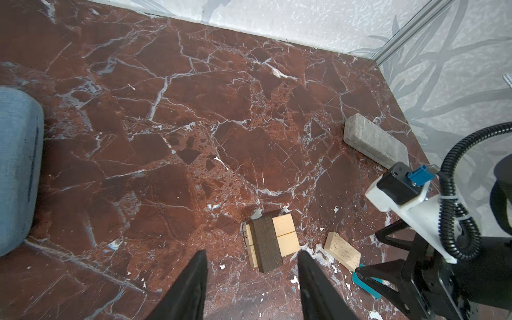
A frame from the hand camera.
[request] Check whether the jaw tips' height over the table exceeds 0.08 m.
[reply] yes
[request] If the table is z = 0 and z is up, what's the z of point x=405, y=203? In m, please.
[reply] Its height is 0.140 m.
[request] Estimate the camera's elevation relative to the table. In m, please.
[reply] The camera is at 0.259 m.
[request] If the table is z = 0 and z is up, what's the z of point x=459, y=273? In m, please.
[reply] Its height is 0.147 m.
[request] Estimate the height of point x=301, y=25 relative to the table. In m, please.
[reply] Its height is 0.023 m.
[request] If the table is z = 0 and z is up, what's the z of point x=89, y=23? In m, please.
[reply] It's 0.000 m up.
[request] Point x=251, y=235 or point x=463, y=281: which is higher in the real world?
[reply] Point x=463, y=281 is higher.
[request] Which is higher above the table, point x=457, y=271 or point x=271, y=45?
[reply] Point x=457, y=271 is higher.
